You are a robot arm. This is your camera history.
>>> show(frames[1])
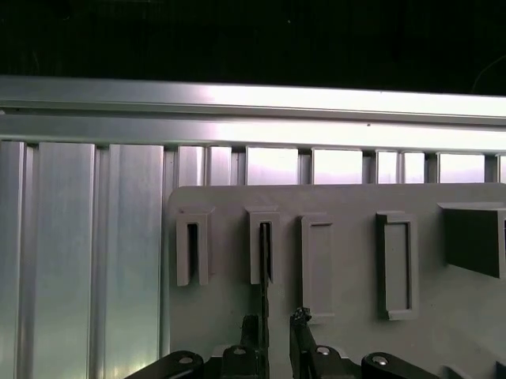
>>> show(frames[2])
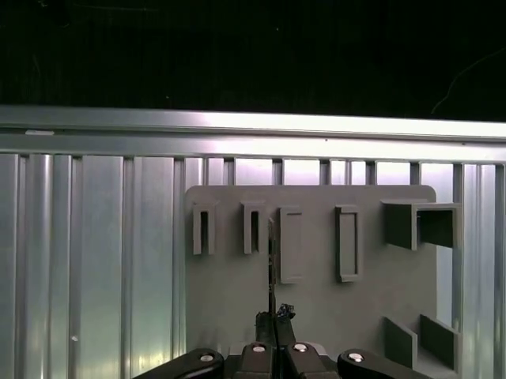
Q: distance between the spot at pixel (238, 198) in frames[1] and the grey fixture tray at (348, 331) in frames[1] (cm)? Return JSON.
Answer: {"result_cm": 10.1}
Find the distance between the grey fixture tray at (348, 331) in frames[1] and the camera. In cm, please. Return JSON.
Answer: {"result_cm": 18.3}
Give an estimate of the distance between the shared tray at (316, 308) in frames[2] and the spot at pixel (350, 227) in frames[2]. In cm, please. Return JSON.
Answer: {"result_cm": 7.1}
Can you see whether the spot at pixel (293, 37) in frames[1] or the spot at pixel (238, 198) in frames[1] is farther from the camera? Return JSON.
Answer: {"result": "spot at pixel (293, 37) in frames[1]"}
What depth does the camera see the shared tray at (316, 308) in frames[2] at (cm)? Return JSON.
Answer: {"result_cm": 25.2}
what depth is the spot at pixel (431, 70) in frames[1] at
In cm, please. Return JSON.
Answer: {"result_cm": 99.2}
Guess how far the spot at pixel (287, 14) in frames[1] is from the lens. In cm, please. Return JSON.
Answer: {"result_cm": 95.9}
